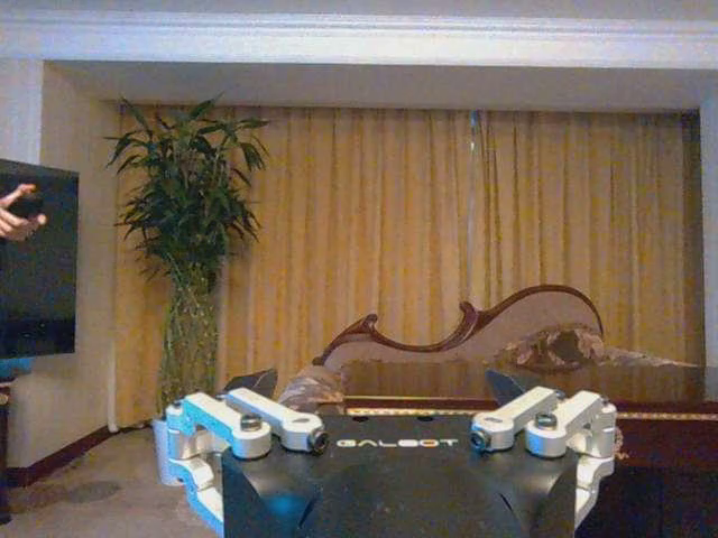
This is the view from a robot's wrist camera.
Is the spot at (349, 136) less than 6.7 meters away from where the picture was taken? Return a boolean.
True
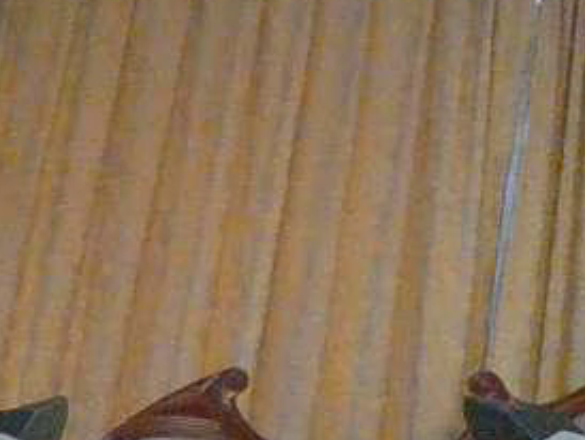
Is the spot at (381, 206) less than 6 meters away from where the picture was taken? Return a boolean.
True
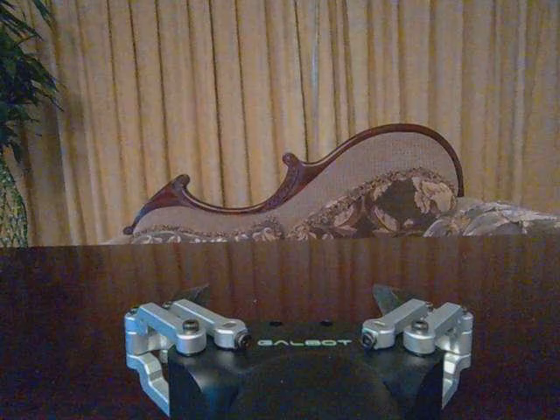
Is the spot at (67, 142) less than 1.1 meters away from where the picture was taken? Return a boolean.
False
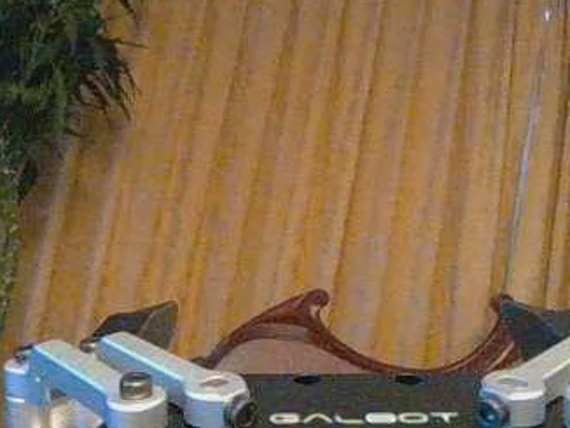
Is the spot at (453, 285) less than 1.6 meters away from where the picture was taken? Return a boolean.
False
